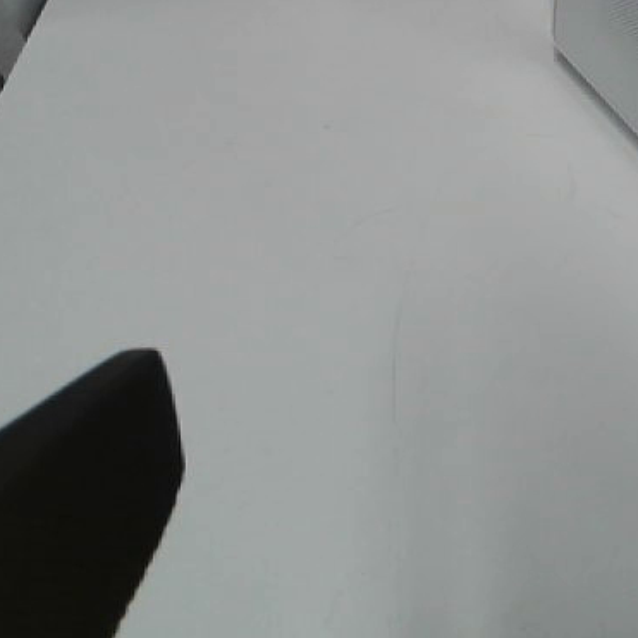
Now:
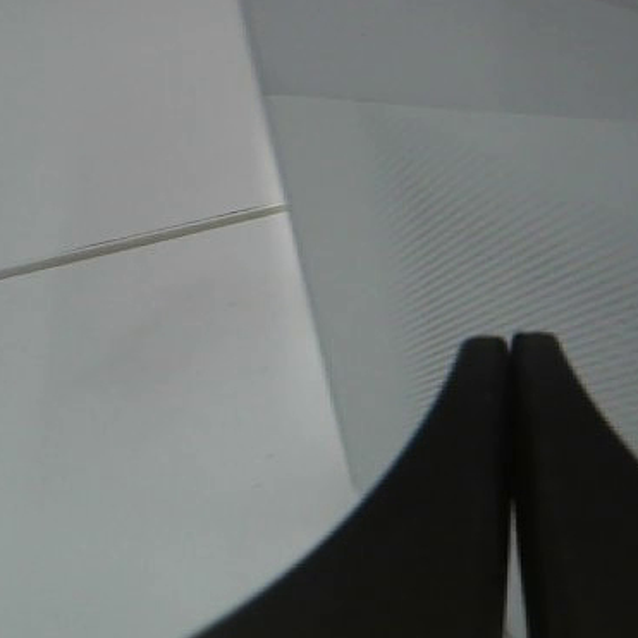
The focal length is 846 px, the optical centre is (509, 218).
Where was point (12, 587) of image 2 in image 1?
[332, 46]
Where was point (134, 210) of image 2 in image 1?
out of view
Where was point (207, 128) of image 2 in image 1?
out of view
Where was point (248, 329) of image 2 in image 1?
out of view
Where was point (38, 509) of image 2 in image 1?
[347, 12]
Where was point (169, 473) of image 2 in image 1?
[427, 13]
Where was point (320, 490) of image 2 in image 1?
[519, 46]
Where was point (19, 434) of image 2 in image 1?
out of view
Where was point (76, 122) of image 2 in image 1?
out of view
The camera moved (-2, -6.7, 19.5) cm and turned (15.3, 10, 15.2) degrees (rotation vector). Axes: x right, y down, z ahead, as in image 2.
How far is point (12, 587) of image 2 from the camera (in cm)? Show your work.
Match in image 1: (332, 46)
Lens distortion: small
Corrected for the turn = (332, 46) rotated by (-15.3, -10, -15.2) degrees = (163, 344)
Disparity in y = 344 − 587 = -243 px
Pixels from centre = 344 − 218 = 126 px
Depth = (focal length × move down − pixels from centre × move ahead) / disparity = (846 × (-6.7) − 126 × 19.5) / (-243) = (-5668.2 − 2457) / (-243) = -8125.2 / (-243) = 33.4 cm
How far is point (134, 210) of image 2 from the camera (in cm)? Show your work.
Match in image 1: out of view, so can't triangulate
Estimated depth ≈ 55.7 cm
